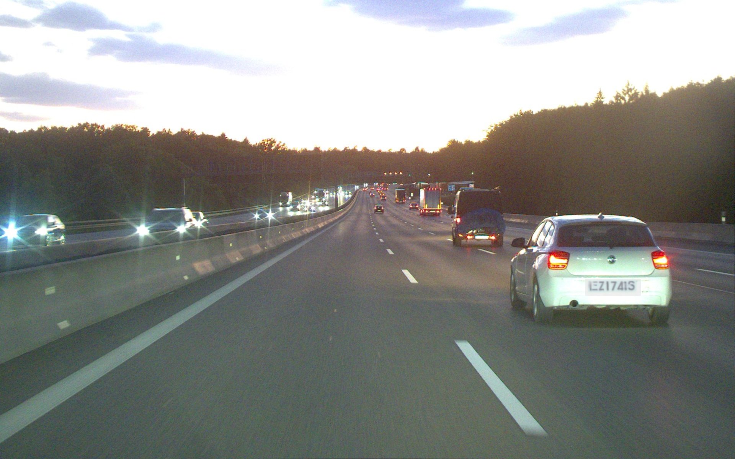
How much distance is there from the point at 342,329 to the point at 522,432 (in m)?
7.28

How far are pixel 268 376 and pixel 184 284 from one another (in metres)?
12.7

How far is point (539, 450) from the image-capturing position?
26.4 feet

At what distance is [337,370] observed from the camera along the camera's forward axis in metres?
12.0

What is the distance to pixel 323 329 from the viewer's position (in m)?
15.8

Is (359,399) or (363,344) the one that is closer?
(359,399)

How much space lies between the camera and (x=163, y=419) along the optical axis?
9280 mm

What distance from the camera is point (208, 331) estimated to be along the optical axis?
15.7 m

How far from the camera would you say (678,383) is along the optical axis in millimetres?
11149

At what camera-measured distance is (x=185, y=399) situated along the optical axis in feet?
33.5

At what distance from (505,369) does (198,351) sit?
10.9ft

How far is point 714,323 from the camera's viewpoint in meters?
16.8

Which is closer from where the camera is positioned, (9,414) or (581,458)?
(581,458)

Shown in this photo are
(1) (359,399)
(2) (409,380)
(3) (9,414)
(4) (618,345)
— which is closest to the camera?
(3) (9,414)

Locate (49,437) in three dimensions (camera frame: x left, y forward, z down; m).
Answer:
(2.05, 8.51, 1.37)

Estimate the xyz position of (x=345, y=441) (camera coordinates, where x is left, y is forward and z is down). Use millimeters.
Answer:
(121, 8312, 1366)

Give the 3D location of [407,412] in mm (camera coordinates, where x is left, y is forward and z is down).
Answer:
(-309, 9455, 1347)

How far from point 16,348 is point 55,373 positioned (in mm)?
1258

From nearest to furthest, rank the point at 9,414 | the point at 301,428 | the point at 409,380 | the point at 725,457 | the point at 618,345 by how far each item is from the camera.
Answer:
the point at 725,457, the point at 301,428, the point at 9,414, the point at 409,380, the point at 618,345

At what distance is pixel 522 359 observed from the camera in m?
12.8

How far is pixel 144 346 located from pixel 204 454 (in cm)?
608

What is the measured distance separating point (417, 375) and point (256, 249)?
90.7ft

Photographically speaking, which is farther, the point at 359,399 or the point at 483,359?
the point at 483,359
